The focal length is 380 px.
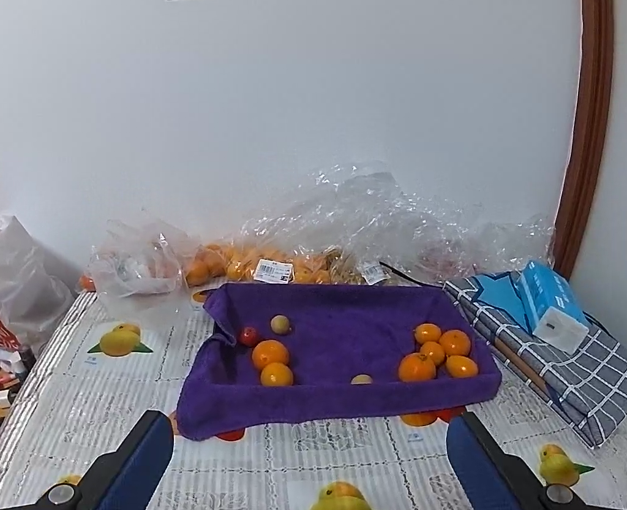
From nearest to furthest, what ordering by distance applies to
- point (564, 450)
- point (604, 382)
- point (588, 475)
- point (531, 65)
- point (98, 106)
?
point (588, 475) → point (564, 450) → point (604, 382) → point (98, 106) → point (531, 65)

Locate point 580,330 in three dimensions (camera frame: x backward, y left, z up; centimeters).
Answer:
(-44.3, -39.4, -9.4)

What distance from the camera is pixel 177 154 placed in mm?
599

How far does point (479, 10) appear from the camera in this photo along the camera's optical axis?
550 mm

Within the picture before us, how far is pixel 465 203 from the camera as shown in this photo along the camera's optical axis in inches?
27.73

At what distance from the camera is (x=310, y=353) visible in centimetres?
44.6

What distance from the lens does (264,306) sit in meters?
0.515

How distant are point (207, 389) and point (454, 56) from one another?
0.663 meters

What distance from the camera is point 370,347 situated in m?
0.464

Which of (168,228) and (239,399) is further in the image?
(168,228)

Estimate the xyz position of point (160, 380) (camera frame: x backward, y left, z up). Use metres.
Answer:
(-0.381, 0.173, -0.137)

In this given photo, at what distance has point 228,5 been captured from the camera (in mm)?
512

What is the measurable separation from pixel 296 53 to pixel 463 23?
317 mm

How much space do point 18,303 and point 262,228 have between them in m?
0.448

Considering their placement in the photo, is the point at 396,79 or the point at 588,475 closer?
the point at 588,475

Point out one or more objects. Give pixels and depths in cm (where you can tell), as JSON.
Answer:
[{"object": "small tan fruit", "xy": [280, 323], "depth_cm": 46.9}, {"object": "purple towel", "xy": [348, 378]}, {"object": "small red fruit", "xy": [248, 335], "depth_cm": 44.1}]

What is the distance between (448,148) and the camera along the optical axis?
65.8cm

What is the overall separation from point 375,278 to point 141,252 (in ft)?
1.149
